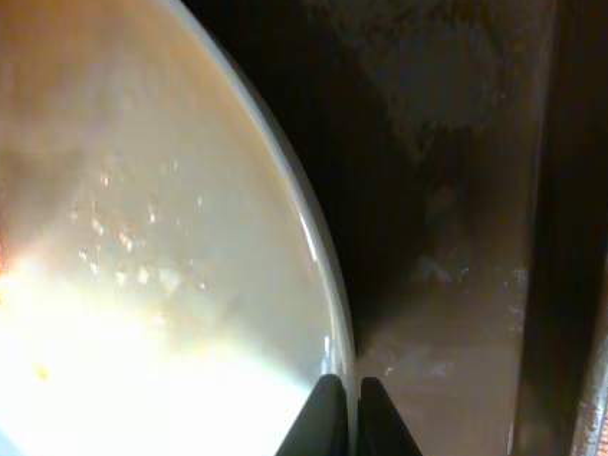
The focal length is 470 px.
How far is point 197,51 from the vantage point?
0.300 feet

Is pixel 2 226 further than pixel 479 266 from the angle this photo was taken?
Yes

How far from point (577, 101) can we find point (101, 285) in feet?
0.378

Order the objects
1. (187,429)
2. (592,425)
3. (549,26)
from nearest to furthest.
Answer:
(549,26), (592,425), (187,429)

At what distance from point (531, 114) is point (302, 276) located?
53mm

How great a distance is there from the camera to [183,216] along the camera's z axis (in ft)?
0.351

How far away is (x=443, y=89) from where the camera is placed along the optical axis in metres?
0.078

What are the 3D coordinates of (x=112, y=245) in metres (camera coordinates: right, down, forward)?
(-0.046, 0.004, 0.119)

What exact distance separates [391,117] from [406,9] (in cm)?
1.8

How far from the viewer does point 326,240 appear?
9.6 cm

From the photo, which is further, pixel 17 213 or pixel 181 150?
pixel 17 213

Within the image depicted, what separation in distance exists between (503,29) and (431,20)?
0.012 m

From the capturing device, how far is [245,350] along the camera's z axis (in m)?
0.111

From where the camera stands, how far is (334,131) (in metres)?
0.090

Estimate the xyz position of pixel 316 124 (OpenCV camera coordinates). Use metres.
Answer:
(0.003, -0.020, 0.091)

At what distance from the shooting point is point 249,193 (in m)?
0.097

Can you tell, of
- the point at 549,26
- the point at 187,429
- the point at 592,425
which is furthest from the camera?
the point at 187,429

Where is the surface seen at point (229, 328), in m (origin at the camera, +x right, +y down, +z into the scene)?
(-0.017, 0.023, 0.111)

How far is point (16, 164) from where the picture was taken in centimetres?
12.4

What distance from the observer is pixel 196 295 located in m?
0.112

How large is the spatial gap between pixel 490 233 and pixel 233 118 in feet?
0.177

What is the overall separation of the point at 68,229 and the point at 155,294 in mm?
29

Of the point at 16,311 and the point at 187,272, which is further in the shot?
the point at 16,311
